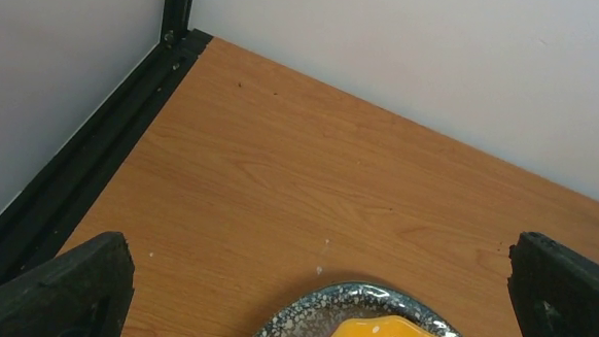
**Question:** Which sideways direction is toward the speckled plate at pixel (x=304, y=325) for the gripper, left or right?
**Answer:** Left.

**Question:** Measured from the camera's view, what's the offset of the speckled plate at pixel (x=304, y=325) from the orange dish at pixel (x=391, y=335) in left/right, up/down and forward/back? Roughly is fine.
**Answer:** 8 centimeters to the left, 1 centimeter up and 0 centimeters forward.

